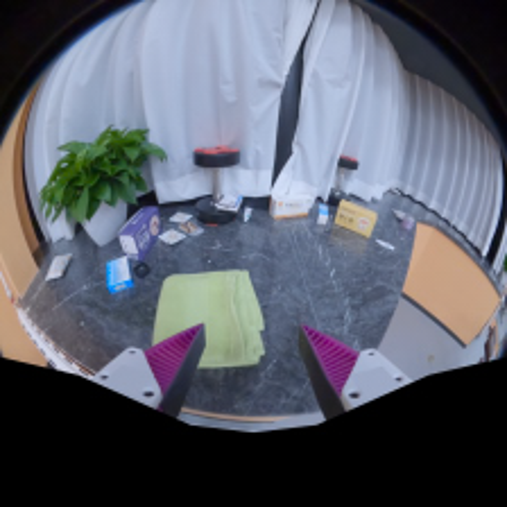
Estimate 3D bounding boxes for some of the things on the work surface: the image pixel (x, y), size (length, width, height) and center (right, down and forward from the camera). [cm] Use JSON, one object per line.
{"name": "green folded towel", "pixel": [225, 302], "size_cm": [21.8, 21.0, 4.3], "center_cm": [-9.1, 13.4, 38.3]}

